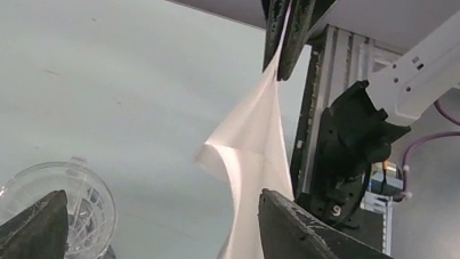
gripper approach distance the paper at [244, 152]: 0.7 in
the paper horizontal side vs hand: right
